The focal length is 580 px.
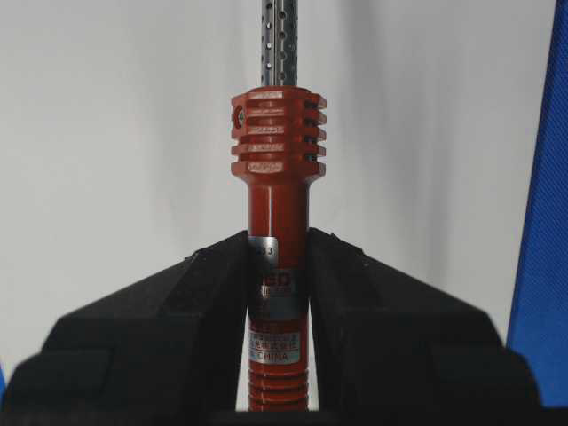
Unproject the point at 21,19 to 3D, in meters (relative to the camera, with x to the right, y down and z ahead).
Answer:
(-0.090, -0.070, 0.201)

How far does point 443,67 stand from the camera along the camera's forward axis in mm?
222

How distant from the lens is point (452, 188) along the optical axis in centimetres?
24.1

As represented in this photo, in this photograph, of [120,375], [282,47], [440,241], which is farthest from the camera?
[440,241]

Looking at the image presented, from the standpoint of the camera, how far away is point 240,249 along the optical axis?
0.461 ft

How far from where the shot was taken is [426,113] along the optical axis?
0.748 ft

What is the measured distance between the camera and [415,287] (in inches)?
4.00

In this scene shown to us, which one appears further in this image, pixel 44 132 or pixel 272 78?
pixel 44 132

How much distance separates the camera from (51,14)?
201mm

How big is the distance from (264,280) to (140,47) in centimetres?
10.7

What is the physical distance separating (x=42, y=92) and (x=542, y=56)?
0.19 metres

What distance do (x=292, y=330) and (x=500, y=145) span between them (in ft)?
0.45

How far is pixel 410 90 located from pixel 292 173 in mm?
98

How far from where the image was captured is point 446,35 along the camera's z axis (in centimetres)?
21.8

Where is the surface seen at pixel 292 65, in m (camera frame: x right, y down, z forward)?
(0.003, -0.042, 0.155)

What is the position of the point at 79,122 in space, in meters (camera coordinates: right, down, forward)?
(-0.075, -0.037, 0.216)

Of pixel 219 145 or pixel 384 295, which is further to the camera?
pixel 219 145

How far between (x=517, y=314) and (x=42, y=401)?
0.813 feet

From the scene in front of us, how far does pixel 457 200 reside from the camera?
24.4 cm

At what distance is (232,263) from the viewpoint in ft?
0.40

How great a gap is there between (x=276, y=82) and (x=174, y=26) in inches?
2.84

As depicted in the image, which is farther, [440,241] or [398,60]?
[440,241]

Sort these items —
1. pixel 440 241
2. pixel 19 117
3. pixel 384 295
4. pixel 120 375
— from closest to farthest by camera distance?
pixel 120 375
pixel 384 295
pixel 19 117
pixel 440 241
